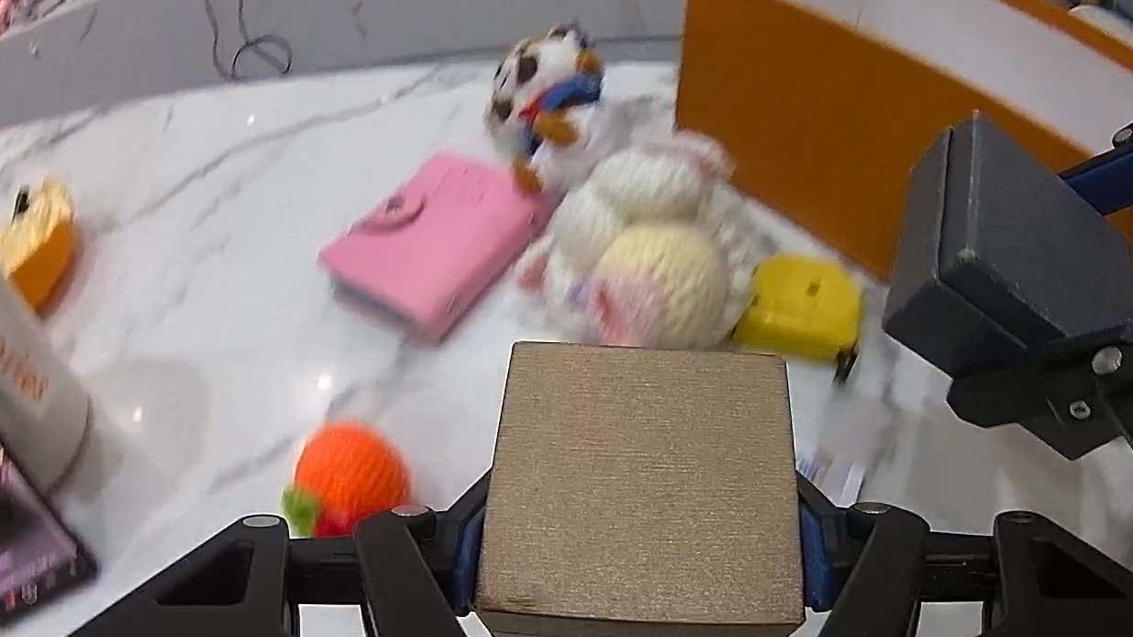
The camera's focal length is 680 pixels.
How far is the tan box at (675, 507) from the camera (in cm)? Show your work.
Real span ≈ 5.6 cm
Edges: (488, 495), (797, 515)
Span in pixels = √((797 − 488)² + (515 − 495)²) = 310 px
Distance = focal length × real span ÷ span in pixels = 680 × 5.6 ÷ 310 = 12.3 cm
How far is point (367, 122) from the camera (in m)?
0.413
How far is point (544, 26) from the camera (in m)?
1.333
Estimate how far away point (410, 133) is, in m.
0.404
